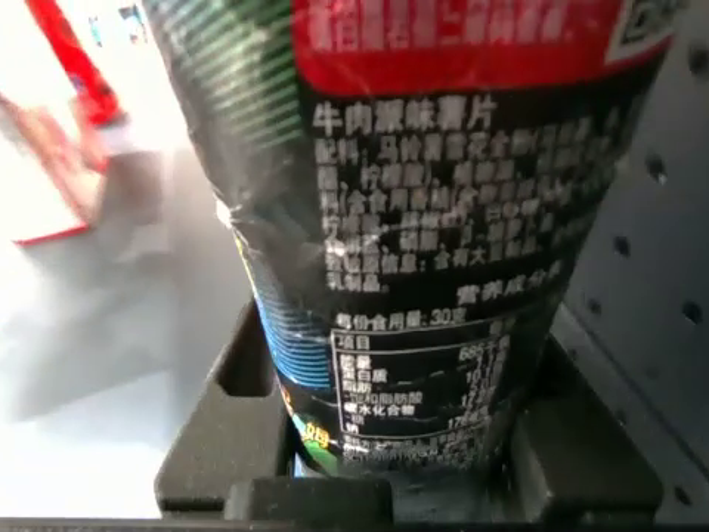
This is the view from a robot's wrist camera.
- the point at (154, 149) distance to camera: 385 millimeters
- proximity winner the point at (77, 130) vs the point at (39, 126): the point at (39, 126)
- the point at (160, 322) depth: 256 millimeters
